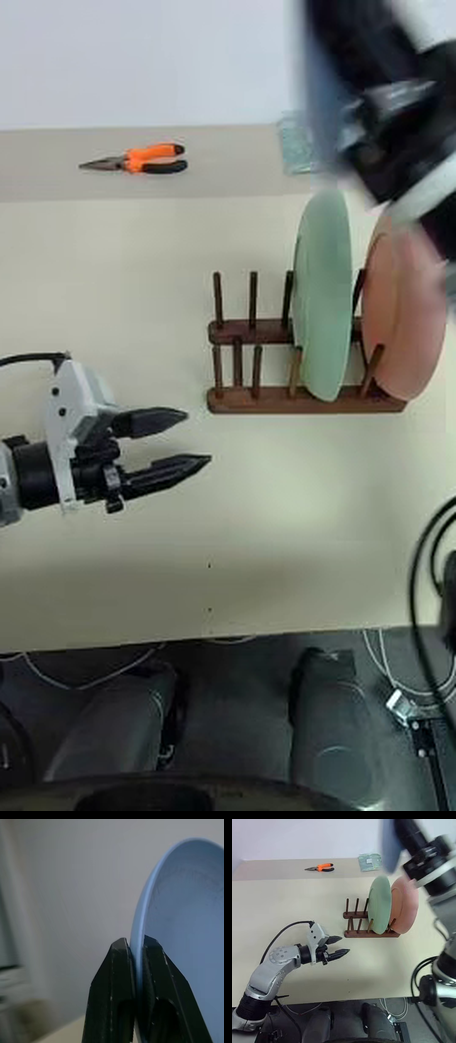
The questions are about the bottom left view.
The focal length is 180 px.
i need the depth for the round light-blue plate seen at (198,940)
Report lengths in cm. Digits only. 14.8
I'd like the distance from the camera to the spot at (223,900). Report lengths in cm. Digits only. 16.9
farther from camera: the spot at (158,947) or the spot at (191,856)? spot at (191,856)
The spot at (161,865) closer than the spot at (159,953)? No.
